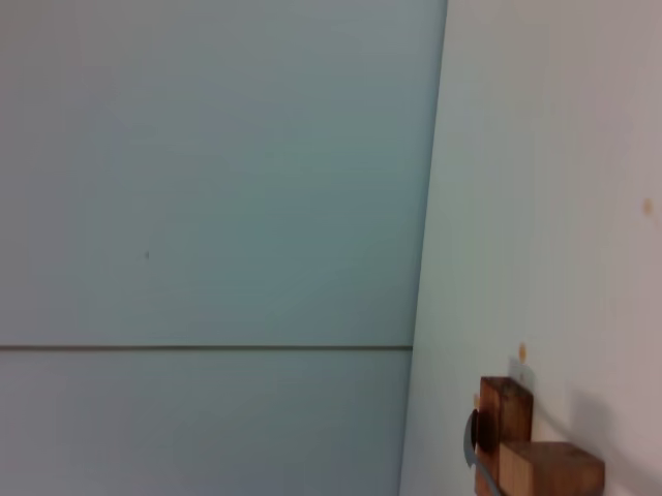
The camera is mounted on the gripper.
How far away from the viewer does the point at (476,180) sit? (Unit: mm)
384 mm
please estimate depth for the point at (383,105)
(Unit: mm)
482 mm
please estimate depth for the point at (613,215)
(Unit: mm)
233 mm
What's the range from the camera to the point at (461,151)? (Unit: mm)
415 mm
